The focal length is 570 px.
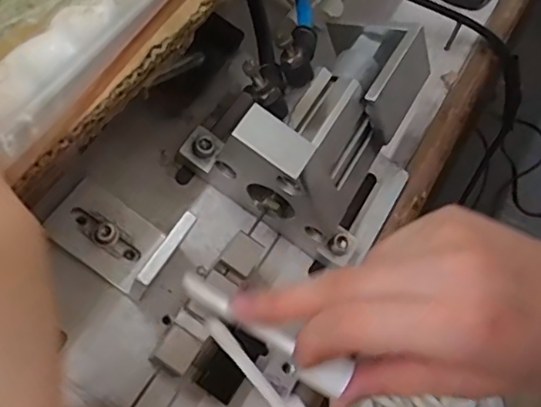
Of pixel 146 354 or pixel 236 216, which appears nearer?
pixel 146 354

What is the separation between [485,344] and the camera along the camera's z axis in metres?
0.196

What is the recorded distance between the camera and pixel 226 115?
0.327 metres

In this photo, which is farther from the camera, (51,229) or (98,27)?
(51,229)

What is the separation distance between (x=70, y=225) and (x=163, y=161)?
0.198 feet

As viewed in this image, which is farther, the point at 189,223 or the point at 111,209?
the point at 111,209

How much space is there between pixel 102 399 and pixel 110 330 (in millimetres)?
31

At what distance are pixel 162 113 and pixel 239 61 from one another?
0.193 ft

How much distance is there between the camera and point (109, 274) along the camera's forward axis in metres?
0.280

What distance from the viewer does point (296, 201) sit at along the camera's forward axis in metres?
0.273

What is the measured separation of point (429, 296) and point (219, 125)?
0.554 feet

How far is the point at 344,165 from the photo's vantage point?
29.4 cm

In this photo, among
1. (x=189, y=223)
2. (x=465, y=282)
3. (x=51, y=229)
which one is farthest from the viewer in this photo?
(x=51, y=229)

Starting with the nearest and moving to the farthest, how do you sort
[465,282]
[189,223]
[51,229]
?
[465,282] → [189,223] → [51,229]

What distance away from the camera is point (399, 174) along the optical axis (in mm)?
352

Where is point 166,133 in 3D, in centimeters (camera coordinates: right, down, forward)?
(-5.9, -4.0, 31.6)

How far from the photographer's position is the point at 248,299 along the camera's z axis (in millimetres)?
241

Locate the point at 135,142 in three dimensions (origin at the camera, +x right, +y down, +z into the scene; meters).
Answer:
(-0.074, -0.034, 0.308)

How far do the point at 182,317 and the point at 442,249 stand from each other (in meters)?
0.121

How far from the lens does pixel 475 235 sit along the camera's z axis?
0.724ft

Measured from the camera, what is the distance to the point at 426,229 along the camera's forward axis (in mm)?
233

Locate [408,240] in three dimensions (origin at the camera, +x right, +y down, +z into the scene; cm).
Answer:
(5.6, 1.5, 23.2)

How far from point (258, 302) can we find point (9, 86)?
127mm
